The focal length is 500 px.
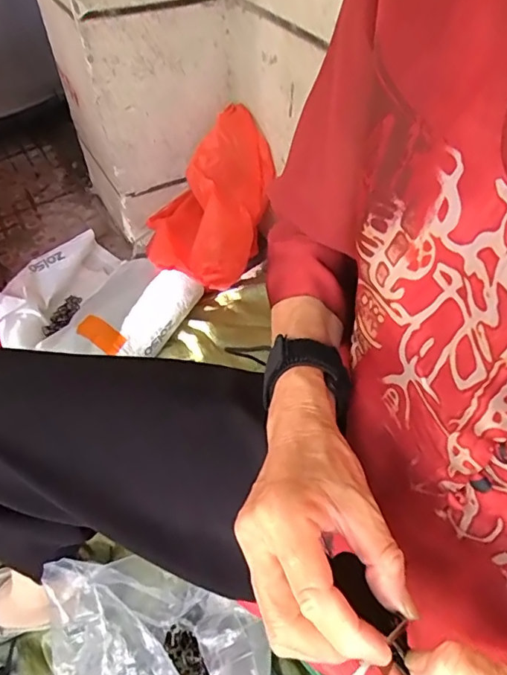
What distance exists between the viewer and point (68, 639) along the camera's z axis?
0.424 m

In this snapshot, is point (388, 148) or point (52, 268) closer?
point (388, 148)

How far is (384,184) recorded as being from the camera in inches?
9.49

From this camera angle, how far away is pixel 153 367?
1.366 feet

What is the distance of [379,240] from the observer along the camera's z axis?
25.9 centimetres

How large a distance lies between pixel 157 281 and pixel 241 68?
1.217 ft

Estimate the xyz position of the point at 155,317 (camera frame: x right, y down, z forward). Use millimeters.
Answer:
(-158, -33, 807)

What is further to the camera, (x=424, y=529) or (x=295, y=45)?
(x=295, y=45)

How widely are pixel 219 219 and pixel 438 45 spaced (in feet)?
1.981

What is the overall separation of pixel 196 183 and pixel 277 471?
66.2 cm

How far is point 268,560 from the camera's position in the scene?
226 mm

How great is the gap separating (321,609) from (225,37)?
83.8 centimetres

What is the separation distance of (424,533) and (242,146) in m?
0.700

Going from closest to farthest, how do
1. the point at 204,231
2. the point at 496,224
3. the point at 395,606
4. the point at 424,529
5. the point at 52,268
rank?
the point at 496,224 → the point at 395,606 → the point at 424,529 → the point at 204,231 → the point at 52,268

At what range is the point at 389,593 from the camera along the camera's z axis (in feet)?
0.723

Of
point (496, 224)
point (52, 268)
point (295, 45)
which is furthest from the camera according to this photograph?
point (52, 268)

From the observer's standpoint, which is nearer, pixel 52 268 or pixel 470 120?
pixel 470 120

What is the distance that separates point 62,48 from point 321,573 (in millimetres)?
959

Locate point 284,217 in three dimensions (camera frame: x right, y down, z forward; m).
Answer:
(0.022, -0.087, 0.359)

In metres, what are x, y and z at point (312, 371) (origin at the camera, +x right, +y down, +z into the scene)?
(0.035, 0.020, 0.297)

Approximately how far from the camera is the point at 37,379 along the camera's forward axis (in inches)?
14.64

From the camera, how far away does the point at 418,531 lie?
0.280 m

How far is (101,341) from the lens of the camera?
769 millimetres
